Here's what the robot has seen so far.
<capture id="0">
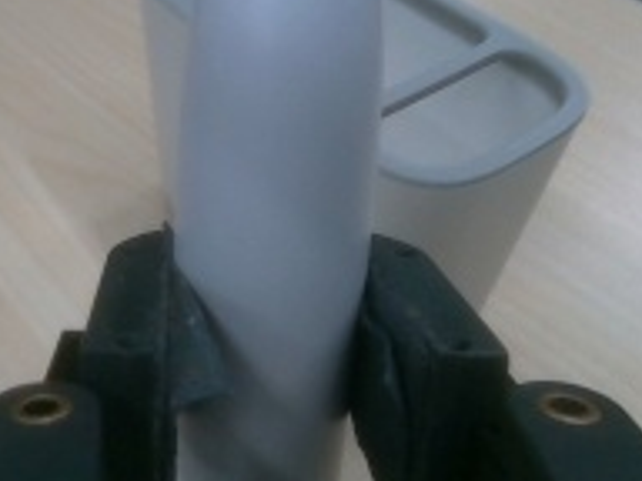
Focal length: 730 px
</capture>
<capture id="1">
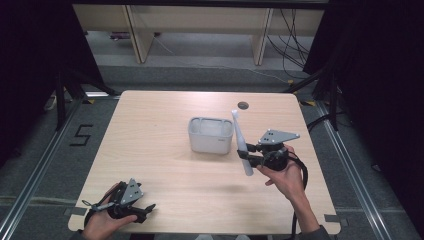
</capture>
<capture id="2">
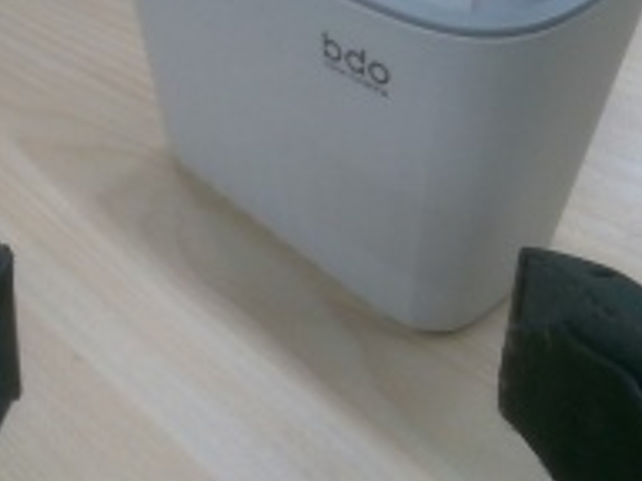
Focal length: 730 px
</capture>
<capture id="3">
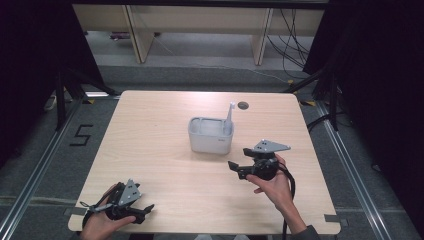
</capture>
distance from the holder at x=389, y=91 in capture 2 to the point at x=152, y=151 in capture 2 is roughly 0.151 metres
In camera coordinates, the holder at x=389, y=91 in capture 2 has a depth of 0.170 metres.
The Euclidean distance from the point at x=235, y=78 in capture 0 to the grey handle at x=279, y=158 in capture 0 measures 0.010 metres.
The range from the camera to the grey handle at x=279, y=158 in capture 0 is 0.080 metres.
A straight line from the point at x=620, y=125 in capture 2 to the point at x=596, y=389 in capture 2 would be 0.244 metres long.
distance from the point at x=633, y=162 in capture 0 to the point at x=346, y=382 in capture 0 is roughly 0.322 metres
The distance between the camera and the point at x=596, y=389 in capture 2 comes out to 0.085 metres.
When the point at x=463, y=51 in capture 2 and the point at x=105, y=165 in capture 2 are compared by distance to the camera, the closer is the point at x=463, y=51 in capture 2.
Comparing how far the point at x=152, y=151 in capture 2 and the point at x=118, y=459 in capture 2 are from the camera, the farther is the point at x=152, y=151 in capture 2.
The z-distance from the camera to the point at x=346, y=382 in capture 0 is 0.096 metres.
